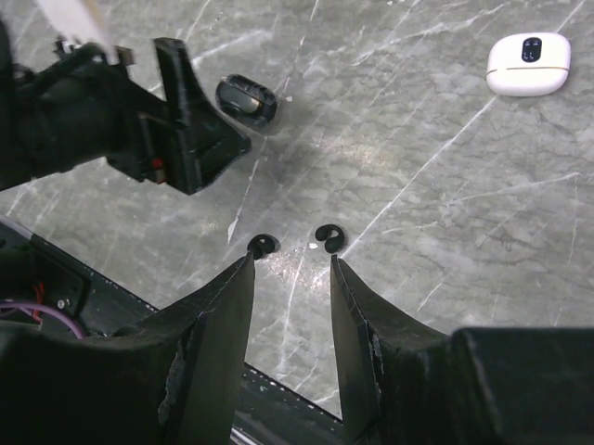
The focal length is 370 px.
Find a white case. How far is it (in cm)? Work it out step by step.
Location: (512, 76)
Edge pixels: (528, 33), (528, 95)
Apparent size = 95 - 33 = 62 px
Actual size ≈ 4.4 cm
Depth = focal length × actual size / apparent size = 370 × 4.4 / 62 = 26.3 cm
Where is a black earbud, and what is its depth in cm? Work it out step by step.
Location: (335, 243)
Edge pixels: (323, 226), (341, 248)
Apparent size = √((341 - 323)² + (248 - 226)²) = 28 px
Actual size ≈ 2.6 cm
Depth = focal length × actual size / apparent size = 370 × 2.6 / 28 = 34.4 cm
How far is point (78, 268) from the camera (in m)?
0.435
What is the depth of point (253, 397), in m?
0.351
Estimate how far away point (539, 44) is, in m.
0.260
